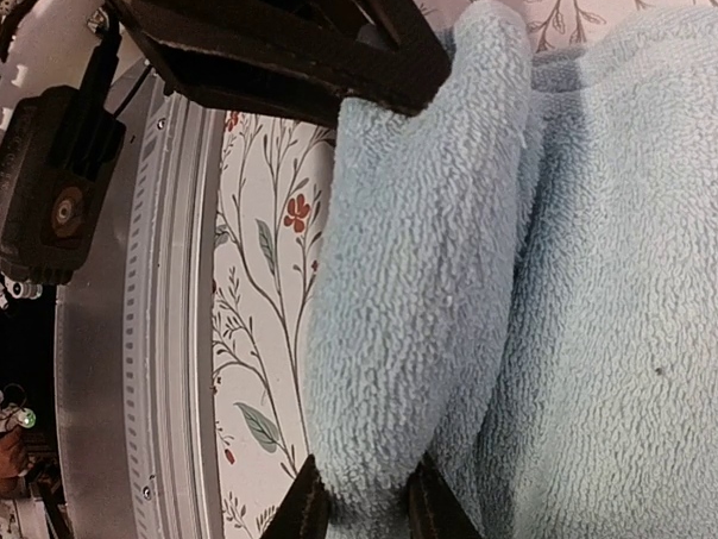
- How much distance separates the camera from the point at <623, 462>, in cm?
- 7.0 cm
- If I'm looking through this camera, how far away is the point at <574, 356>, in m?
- 0.085 m
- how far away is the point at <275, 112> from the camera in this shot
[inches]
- 4.5 in
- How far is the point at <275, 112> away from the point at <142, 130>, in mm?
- 286 mm
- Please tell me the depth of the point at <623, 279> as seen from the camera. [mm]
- 79 mm
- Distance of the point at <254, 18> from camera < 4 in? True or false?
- true
